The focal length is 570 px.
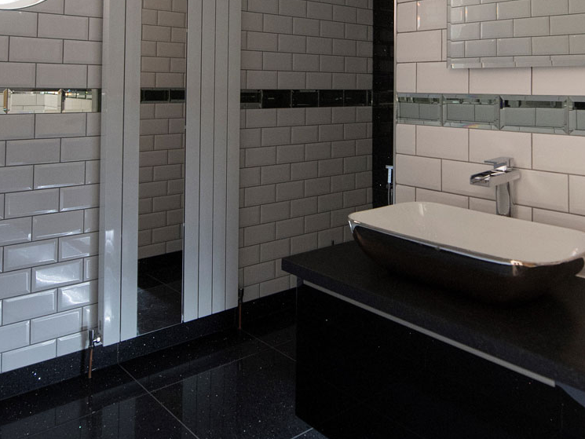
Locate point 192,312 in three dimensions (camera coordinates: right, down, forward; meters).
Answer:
(-0.57, 0.54, 3.30)

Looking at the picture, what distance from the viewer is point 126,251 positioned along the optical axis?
118 inches

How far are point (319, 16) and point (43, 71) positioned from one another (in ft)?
5.90

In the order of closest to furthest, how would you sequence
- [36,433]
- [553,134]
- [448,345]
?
[448,345], [553,134], [36,433]

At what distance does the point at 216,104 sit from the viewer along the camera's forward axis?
321 centimetres

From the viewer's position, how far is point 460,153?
2.08 metres

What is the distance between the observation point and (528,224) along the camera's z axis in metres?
1.75

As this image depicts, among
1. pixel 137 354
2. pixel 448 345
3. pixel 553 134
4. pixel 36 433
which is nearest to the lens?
pixel 448 345

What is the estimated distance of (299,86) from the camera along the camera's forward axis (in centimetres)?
369

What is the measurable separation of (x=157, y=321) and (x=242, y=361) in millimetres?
518

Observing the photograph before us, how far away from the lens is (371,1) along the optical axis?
3.97 m

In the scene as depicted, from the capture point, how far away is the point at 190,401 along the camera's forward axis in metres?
2.71

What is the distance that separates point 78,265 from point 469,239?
1.97 meters

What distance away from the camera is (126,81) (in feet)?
9.42

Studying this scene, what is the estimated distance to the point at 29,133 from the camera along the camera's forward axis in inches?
107

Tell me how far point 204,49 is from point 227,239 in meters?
1.07

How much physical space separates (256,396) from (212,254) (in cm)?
91

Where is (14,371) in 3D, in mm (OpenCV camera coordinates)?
(-1306, 716, 2774)

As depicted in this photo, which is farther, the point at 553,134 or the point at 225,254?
the point at 225,254

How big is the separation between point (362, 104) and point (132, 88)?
5.69ft

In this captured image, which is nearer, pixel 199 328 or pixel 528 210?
pixel 528 210

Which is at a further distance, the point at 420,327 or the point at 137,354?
the point at 137,354

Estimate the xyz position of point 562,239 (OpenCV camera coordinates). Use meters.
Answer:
(0.81, 0.06, 1.64)
